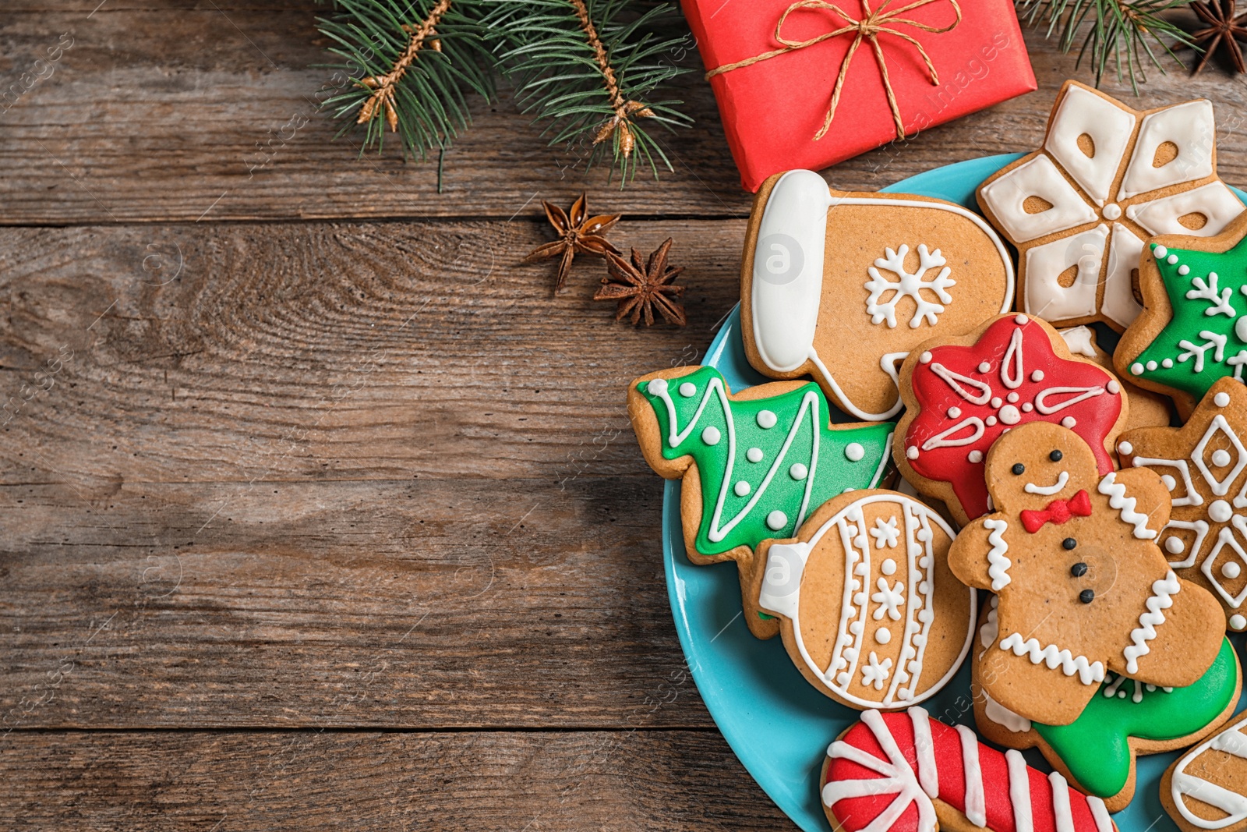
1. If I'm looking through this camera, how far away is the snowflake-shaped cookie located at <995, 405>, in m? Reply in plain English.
The distance between the lens and the snowflake-shaped cookie located at <995, 405> is 0.340 m.
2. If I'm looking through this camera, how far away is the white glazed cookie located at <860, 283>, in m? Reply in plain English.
The distance between the lens and the white glazed cookie located at <860, 283> is 0.354 m.
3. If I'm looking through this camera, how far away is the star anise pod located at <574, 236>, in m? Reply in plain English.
The distance between the lens and the star anise pod located at <574, 236> is 0.400 m.
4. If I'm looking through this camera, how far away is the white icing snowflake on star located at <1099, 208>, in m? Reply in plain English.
The distance between the lens and the white icing snowflake on star located at <1099, 208> is 0.355 m.
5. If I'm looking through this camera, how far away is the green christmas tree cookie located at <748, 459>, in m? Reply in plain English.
The distance between the lens and the green christmas tree cookie located at <748, 459> is 0.342 m.
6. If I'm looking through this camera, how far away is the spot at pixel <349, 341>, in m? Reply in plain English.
The distance between the lens and the spot at pixel <349, 341> is 0.411 m.
